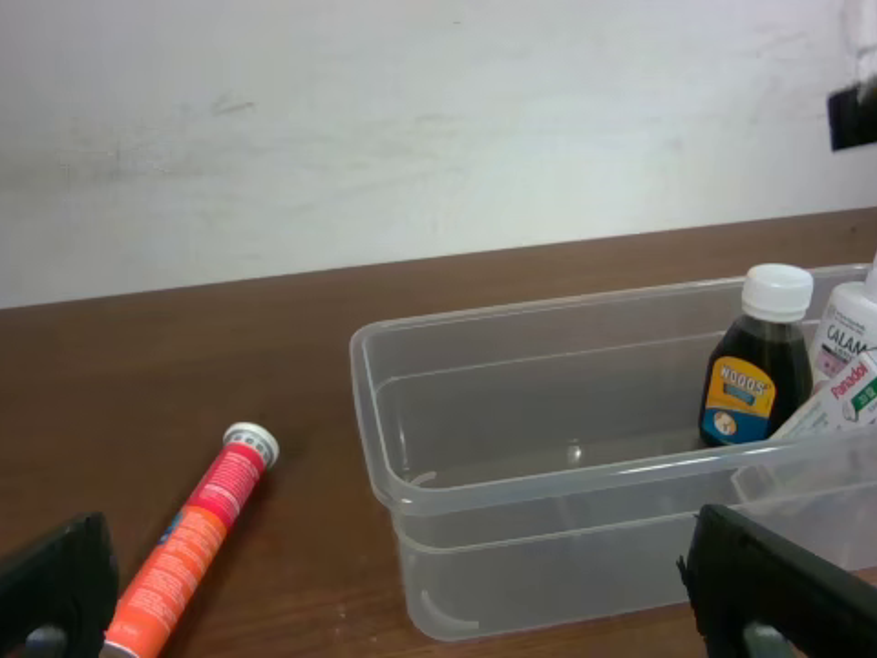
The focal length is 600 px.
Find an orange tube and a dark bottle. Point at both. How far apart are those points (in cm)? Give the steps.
Orange tube: at (152, 604), depth: about 25.9 cm
Dark bottle: at (757, 390), depth: about 31.8 cm
Gap across the image: about 31.3 cm
Depth gap = 31.8 - 25.9 = 5.9 cm
Straight-line distance = sqrt(gap across the image^2 + depth gap^2) = sqrt(31.3^2 + 5.9^2) = 31.9 cm
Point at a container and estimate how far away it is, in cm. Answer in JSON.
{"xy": [549, 430], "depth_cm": 36.2}
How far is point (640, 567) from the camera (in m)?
0.252
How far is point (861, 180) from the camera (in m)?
0.696
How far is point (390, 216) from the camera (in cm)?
62.1
